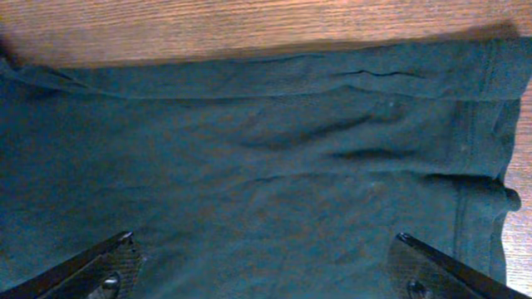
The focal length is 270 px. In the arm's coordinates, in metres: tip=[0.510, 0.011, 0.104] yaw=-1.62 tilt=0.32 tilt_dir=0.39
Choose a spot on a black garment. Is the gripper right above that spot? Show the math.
Black garment: at (264, 161)
Going straight down, the gripper lands at: (284, 175)
Offset right in the picture ≈ -0.015 m
Offset up in the picture ≈ 0.009 m
Picture right, in the arm's axes = (cos(yaw), sin(yaw)) = (cos(-1.62), sin(-1.62)) = (-0.049, -0.999)
Picture up, in the arm's axes = (-sin(yaw), cos(yaw)) = (0.999, -0.049)
Move = offset right × picture right + offset up × picture up = -0.015 × (-0.049, -0.999) + 0.009 × (0.999, -0.049) = (0.010, 0.015) m
Target = tip + move = (0.510, 0.011) + (0.010, 0.015) = (0.520, 0.026) m
Distance to move = √(0.010² + 0.015²) = 0.018 m
Lined up (within 0.02 m)? 0.018 < 0.02, so yes
